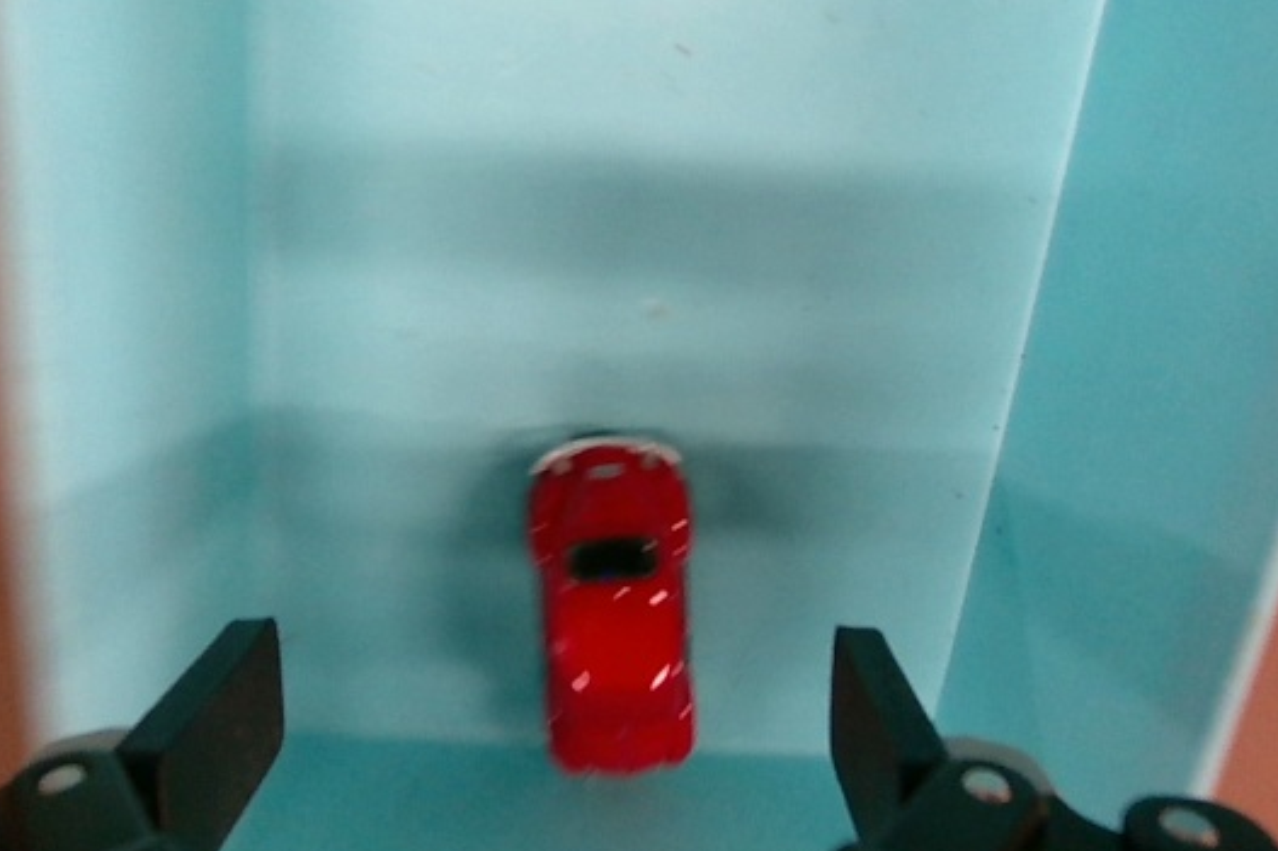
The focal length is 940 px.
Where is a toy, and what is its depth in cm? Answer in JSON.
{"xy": [607, 498], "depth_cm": 24.4}
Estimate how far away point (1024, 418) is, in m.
0.26
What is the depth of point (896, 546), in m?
0.28
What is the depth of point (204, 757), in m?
0.12
